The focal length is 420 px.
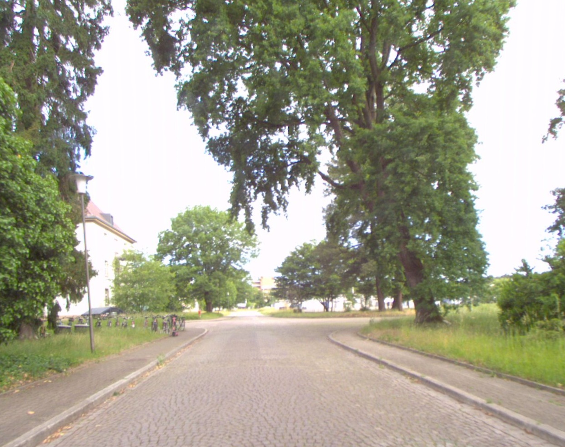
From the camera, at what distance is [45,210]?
8561mm

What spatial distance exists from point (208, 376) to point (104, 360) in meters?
4.44

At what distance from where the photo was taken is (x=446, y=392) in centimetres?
696

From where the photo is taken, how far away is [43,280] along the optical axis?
852 cm

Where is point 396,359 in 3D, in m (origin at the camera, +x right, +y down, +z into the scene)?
(3.20, 3.79, 11.21)

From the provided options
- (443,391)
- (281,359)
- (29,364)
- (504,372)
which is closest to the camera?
(443,391)

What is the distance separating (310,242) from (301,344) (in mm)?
47586

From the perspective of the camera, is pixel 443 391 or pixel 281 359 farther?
pixel 281 359

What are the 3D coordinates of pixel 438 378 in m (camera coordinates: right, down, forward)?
(3.24, 3.20, 8.24)

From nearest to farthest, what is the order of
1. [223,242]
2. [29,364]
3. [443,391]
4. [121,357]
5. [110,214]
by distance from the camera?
[443,391] → [29,364] → [121,357] → [110,214] → [223,242]

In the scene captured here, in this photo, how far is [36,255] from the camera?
867 centimetres

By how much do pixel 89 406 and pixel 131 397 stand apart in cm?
126

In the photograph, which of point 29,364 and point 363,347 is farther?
point 363,347

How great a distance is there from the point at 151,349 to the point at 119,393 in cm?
843

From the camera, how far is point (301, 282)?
2549 inches

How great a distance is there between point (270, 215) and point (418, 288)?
14056 millimetres

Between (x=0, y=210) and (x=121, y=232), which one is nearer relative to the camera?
(x=0, y=210)

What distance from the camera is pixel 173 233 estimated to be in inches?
2476

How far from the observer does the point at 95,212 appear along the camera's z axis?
52.6 meters

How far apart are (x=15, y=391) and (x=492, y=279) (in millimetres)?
22671

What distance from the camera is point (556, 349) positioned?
28.4ft

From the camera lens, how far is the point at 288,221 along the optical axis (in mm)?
31379

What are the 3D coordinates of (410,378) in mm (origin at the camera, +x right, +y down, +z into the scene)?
(2708, 3252, 8349)
